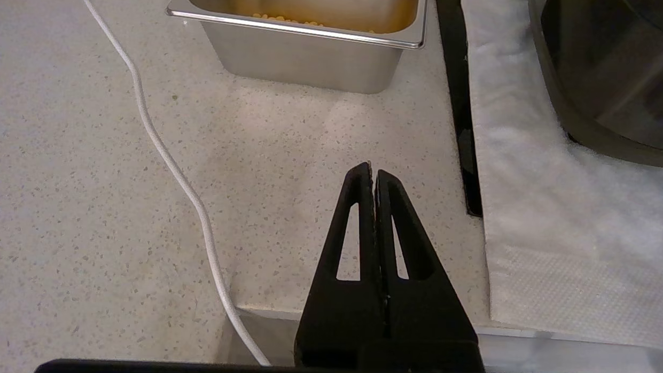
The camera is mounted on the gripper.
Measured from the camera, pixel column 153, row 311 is 26.8 cm away.
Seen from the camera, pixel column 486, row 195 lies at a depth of 33.8 cm.
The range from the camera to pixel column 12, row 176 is 32.9 cm.
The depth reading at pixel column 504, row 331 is 27.7 cm.
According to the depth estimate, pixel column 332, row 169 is 35.2 cm from the camera.
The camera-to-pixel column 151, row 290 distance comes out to 27.6 cm.
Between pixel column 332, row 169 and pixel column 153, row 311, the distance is 19.9 cm.
